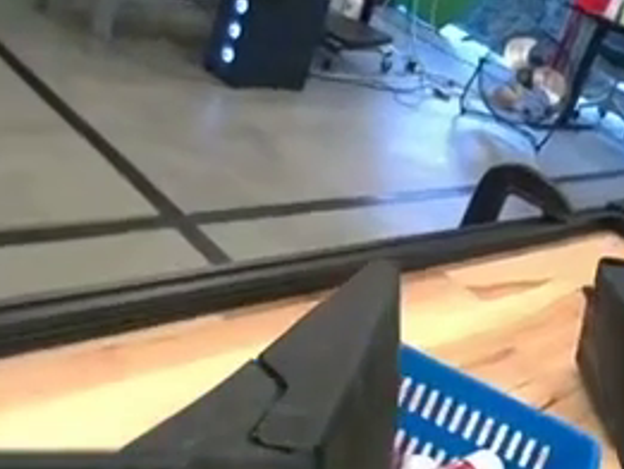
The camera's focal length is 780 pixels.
**So is the point at 390,58 further from the camera than 12 m, would you say?**
nope

**Let me know the depth of the point at 17,75. Reply in plain English.**
The distance from the camera to the point at 17,75 is 3.11 m.

**Give me the depth of the point at 278,1. Reply in plain English.**
The camera is separated from the point at 278,1 by 3.65 m.

**How far are the point at 563,13 and the point at 579,151 from each other? Reply in plain English.**
A string stretched from the point at 563,13 to the point at 579,151 would measure 1.03 m.

**What is the true 3D distance from the point at 118,25 to the point at 278,1? Reply in plain English.**
The estimated distance from the point at 278,1 to the point at 118,25 is 0.92 m.

**Depth reading at the point at 579,151? Reply in plain English.**
From the lens, the point at 579,151 is about 4.29 m away.

**Tell me the distance between the camera and the point at 118,25. Reply in plain English.**
The depth of the point at 118,25 is 4.07 m.

